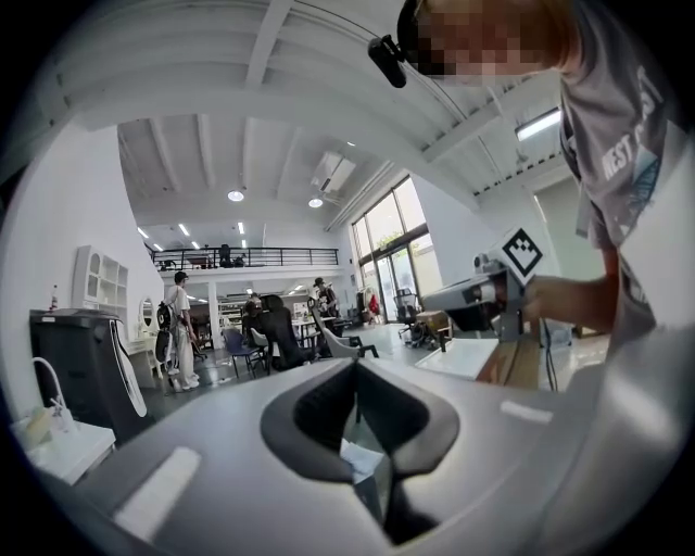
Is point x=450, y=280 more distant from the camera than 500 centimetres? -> no
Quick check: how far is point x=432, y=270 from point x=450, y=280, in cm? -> ~81.0 centimetres
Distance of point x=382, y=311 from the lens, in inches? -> ~232.2 inches
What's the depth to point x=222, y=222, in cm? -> ~576.2 centimetres
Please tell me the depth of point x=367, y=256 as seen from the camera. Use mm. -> ~6490 millimetres
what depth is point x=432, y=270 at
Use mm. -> ~4262 millimetres
